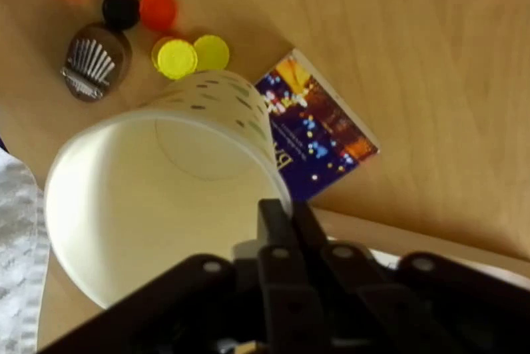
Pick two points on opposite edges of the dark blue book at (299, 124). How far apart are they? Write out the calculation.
Actual size ~ 10.3 cm
Edge pixels: (263, 75), (340, 179)
Size in the image = sqrt((340 - 263)**2 + (179 - 75)**2) = 129 px
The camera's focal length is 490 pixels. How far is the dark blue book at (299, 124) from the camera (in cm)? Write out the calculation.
Depth = focal length * actual size / size in the image = 490 * 10.3 / 129 = 39.1 cm
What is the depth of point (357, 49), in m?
0.376
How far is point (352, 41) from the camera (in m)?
0.375
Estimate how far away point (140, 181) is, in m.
0.224
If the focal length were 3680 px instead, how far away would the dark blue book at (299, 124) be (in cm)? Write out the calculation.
Depth = focal length * actual size / size in the image = 3680 * 10.3 / 129 = 293.8 cm
